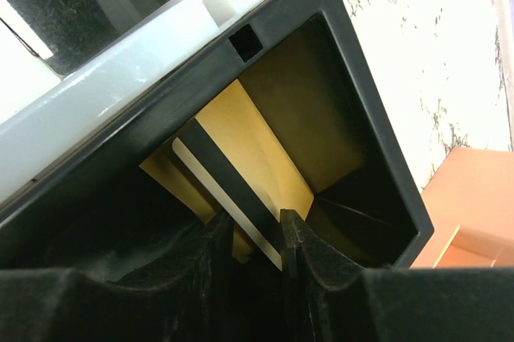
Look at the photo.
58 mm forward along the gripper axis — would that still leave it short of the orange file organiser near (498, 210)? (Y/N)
N

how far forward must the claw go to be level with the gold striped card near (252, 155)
29 mm

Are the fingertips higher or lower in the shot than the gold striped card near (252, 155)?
Lower

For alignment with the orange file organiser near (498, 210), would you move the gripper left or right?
Right

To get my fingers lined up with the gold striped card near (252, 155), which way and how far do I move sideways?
Left 3 mm

